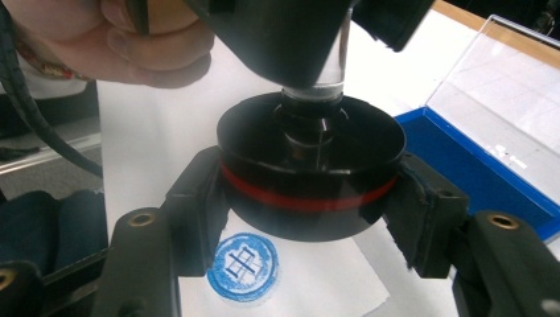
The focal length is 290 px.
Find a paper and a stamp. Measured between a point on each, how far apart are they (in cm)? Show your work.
Paper: pixel (328, 284), depth ≈ 17.1 cm
Stamp: pixel (242, 274), depth ≈ 17.5 cm
Difference in the image plane ≈ 5.2 cm
Depth difference = 17.5 − 17.1 = 0.4 cm
Distance = √(difference in the image plane² + depth difference²) = √(5.2² + 0.4²) = 5.2 cm
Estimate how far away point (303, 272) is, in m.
0.176
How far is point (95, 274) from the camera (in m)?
0.064
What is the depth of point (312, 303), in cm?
16.4
